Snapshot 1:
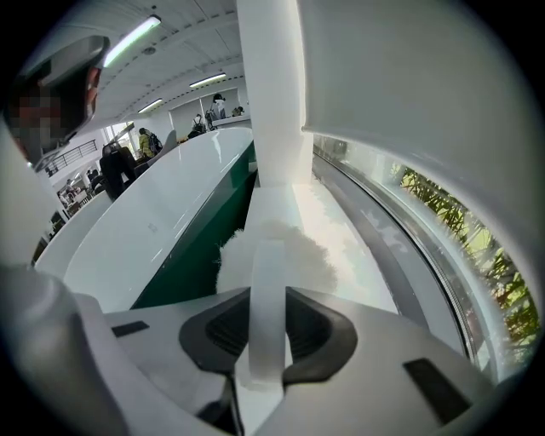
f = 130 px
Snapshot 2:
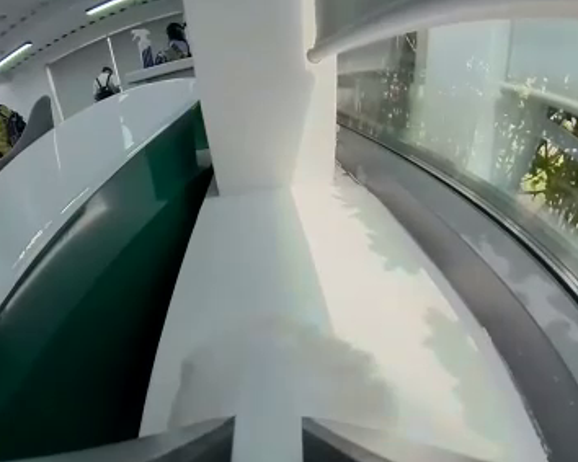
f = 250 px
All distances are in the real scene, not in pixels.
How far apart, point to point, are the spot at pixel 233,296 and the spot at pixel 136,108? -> Best guess: 833 mm.
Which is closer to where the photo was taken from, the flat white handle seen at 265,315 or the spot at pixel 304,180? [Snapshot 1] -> I'd say the flat white handle seen at 265,315.
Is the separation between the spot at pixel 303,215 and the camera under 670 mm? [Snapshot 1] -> Yes
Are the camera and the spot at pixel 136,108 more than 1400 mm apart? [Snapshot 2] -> No
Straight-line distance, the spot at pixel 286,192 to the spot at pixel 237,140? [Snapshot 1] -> Best guess: 574 mm.
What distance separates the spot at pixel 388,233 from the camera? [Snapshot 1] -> 185 mm from the camera.
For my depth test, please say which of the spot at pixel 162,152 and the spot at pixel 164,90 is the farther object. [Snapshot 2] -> The spot at pixel 164,90 is further.
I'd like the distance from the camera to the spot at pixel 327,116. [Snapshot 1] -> Close to 221 mm.
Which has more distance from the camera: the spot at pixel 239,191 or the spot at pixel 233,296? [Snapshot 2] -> Probably the spot at pixel 239,191.
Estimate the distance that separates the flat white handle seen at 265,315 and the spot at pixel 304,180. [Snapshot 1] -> Estimated: 441 mm.
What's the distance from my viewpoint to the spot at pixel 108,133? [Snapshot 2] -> It's about 695 mm away.
